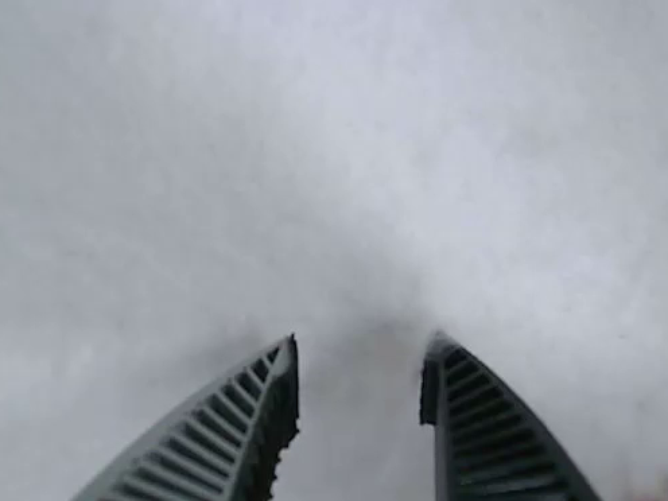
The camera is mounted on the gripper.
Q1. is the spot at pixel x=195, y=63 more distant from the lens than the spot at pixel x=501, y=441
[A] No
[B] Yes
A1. [B]

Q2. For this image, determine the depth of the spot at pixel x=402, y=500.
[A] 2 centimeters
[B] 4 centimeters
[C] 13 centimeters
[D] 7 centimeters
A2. [C]

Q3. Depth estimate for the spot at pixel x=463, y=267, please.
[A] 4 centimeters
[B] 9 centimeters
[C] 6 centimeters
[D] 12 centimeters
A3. [D]

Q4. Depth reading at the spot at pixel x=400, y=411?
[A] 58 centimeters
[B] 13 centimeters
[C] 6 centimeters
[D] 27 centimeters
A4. [B]

